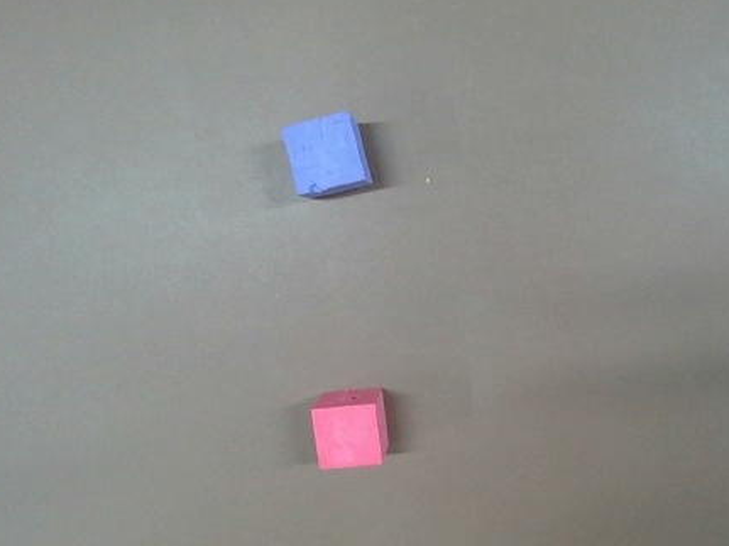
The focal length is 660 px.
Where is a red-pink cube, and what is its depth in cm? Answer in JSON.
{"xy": [349, 418], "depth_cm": 60.5}
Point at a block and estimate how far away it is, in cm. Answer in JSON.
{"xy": [327, 152], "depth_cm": 56.3}
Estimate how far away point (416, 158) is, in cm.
62.0
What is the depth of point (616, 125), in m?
0.612
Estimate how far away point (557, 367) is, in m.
0.654
